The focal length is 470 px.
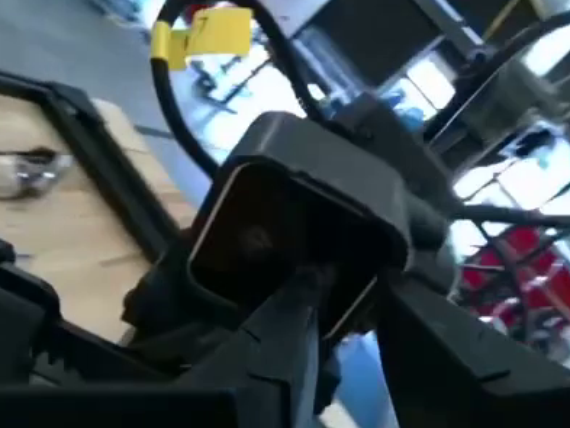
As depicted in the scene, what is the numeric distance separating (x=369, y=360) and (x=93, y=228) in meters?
2.53

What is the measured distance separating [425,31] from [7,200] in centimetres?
357.4

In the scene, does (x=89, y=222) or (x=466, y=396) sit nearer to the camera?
(x=466, y=396)

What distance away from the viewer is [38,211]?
0.45 meters

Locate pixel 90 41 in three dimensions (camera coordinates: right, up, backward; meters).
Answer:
(-1.274, 1.137, -3.141)

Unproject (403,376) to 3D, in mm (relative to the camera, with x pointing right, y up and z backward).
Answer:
(22, -30, -84)

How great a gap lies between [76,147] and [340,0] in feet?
11.41

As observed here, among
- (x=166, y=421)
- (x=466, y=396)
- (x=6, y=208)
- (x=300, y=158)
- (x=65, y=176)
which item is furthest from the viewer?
(x=65, y=176)

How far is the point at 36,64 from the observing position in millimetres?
2394

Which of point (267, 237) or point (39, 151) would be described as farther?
point (39, 151)

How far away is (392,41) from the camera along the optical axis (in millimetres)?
3511

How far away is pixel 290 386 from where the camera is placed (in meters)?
0.06

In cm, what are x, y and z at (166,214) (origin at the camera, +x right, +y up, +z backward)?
(-14.7, 0.0, -59.5)

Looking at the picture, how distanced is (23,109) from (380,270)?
551 millimetres

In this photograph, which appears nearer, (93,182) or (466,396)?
(466,396)

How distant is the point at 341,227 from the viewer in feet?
0.35

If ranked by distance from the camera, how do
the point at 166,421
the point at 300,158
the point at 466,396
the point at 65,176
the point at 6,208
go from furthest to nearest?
the point at 65,176 > the point at 6,208 > the point at 300,158 > the point at 466,396 > the point at 166,421

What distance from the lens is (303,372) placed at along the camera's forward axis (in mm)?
67

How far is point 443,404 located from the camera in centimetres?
6.8

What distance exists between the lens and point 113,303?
0.44 m

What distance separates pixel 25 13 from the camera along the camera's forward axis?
268.1 centimetres

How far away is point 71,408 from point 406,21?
3.87 metres

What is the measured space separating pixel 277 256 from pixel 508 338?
0.193ft
